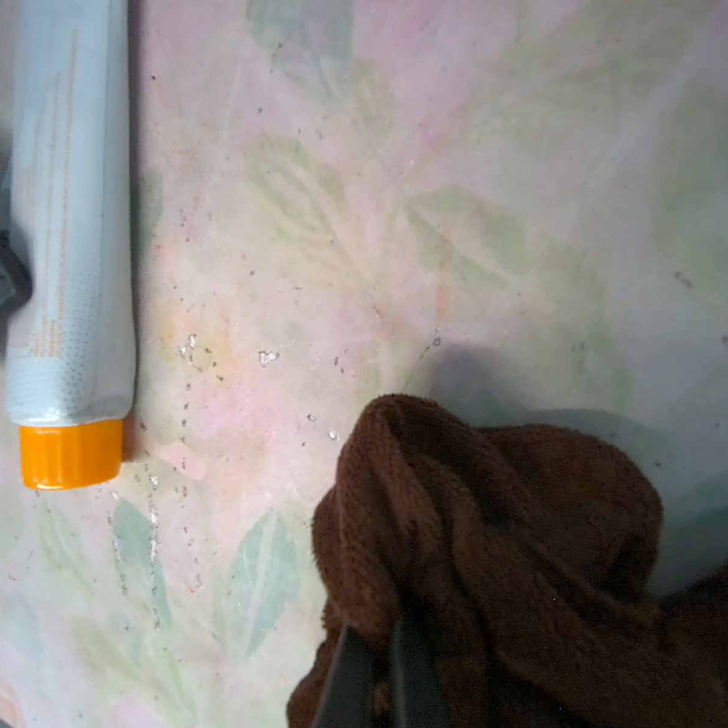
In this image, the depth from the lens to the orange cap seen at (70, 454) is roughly 13.8 centimetres.
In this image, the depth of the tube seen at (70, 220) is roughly 13.3 centimetres.
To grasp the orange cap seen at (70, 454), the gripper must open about 2.0 centimetres.
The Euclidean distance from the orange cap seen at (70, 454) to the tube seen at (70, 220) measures 7.2 centimetres.
